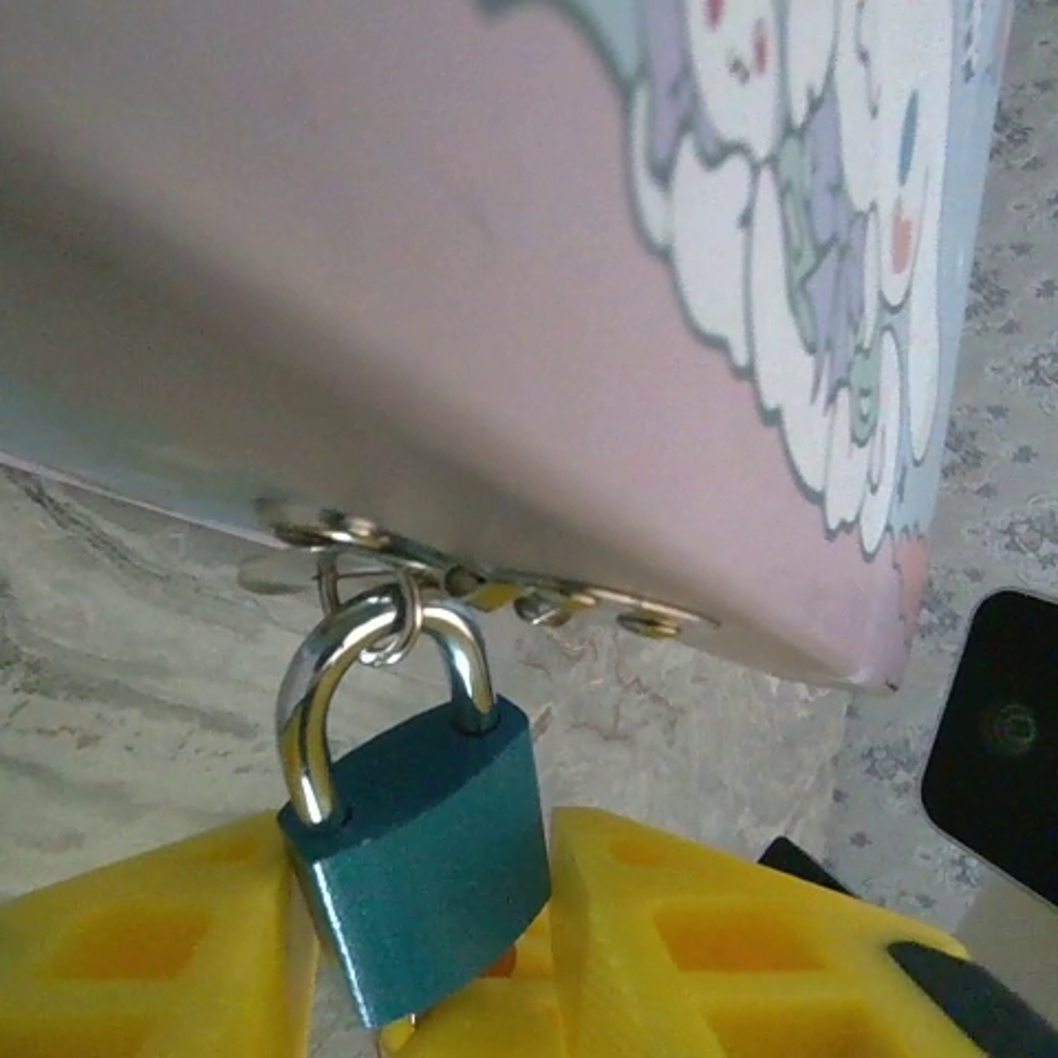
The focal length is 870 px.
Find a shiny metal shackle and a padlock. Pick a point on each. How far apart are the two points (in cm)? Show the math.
Shiny metal shackle: at (373, 616), depth ≈ 7.7 cm
Padlock: at (417, 847), depth ≈ 7.6 cm
Offset across the image ≈ 2.1 cm
Depth offset = 7.7 - 7.6 = 0.1 cm
Straight-line distance = √(offset across the image² + depth offset²) = √(2.1² + 0.1²) = 2.1 cm
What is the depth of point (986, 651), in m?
0.134
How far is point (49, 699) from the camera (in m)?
0.099
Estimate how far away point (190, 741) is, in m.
0.118
